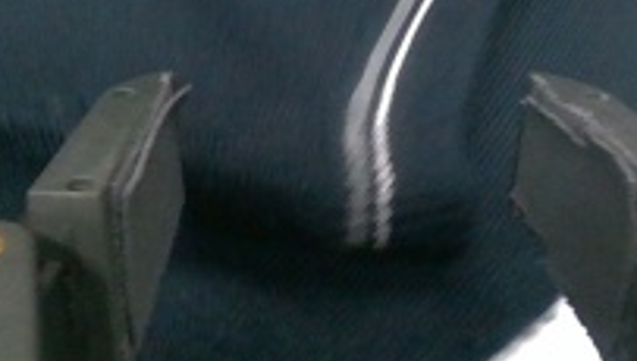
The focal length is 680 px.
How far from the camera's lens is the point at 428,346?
0.353ft

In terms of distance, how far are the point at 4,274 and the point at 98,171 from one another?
1.6 cm

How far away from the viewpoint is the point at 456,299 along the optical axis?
115 millimetres

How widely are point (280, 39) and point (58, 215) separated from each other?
9.4 centimetres

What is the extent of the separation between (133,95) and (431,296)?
0.058 metres

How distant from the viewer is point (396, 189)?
122 millimetres

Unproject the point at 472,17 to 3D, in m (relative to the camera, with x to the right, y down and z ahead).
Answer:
(0.036, -0.039, 0.159)

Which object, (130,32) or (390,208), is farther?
(130,32)

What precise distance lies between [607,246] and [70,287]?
6.1 centimetres

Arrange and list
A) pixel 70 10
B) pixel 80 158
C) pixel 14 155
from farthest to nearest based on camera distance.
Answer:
pixel 70 10, pixel 14 155, pixel 80 158

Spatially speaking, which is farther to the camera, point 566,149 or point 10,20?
point 10,20

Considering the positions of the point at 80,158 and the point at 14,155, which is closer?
the point at 80,158

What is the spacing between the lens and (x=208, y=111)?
0.455 ft

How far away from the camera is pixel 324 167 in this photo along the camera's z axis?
0.123m

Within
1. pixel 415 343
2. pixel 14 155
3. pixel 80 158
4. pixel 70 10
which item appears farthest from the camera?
pixel 70 10

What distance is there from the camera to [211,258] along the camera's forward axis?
0.119 meters

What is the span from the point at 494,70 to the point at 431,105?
24 millimetres

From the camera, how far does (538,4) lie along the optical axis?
0.165 metres

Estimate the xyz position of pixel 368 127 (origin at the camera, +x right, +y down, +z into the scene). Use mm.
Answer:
(10, -11, 133)

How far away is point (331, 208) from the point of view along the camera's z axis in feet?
0.388

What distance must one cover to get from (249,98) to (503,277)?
61 mm

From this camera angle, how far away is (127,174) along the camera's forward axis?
7.8cm

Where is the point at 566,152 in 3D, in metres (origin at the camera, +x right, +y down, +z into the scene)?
(0.032, -0.004, 0.091)
